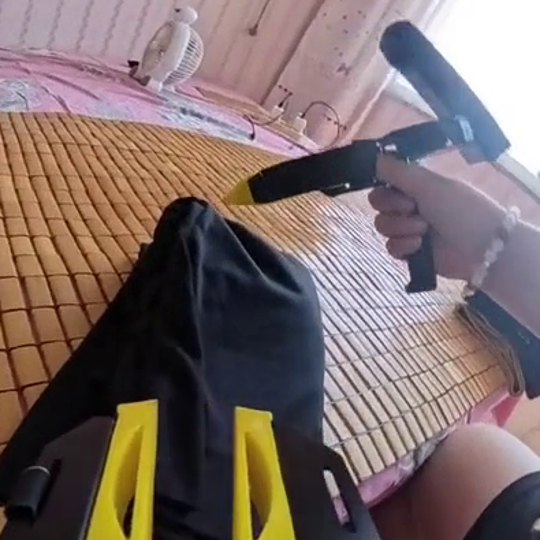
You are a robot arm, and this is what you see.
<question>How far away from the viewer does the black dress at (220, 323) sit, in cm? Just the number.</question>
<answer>26.9</answer>
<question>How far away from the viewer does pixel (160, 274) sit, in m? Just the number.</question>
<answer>0.271</answer>
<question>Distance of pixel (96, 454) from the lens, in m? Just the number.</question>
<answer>0.080</answer>
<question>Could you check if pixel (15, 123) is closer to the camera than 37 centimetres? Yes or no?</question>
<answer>No</answer>
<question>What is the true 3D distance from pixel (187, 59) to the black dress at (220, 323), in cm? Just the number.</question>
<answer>106.4</answer>
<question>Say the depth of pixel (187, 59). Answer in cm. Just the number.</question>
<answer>107.7</answer>
